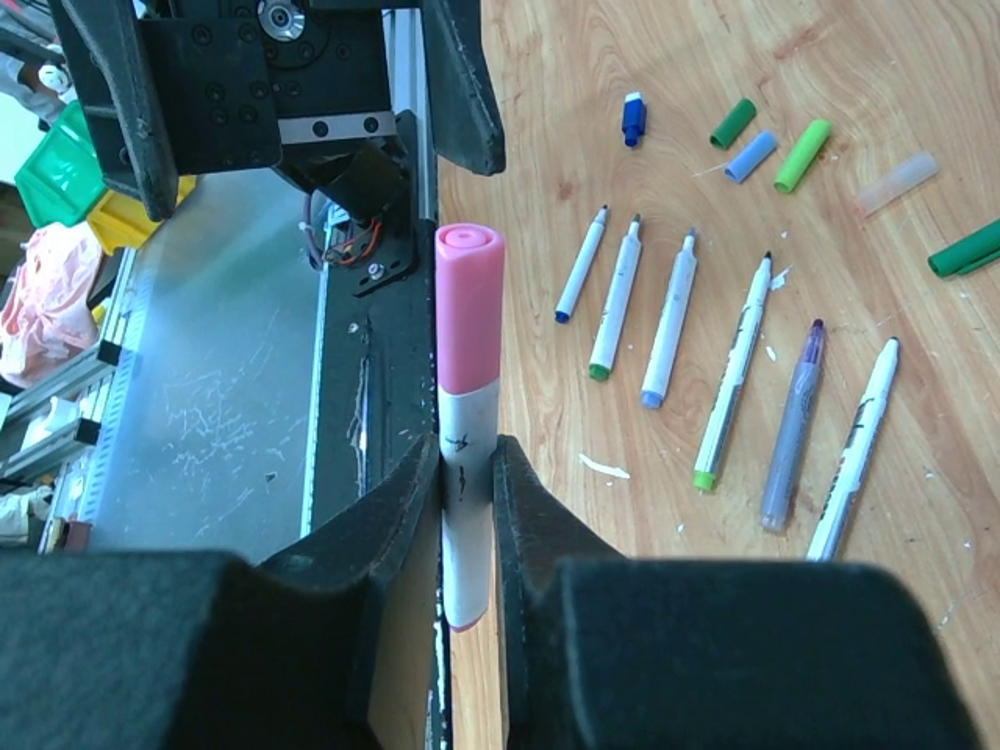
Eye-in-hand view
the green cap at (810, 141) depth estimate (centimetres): 33
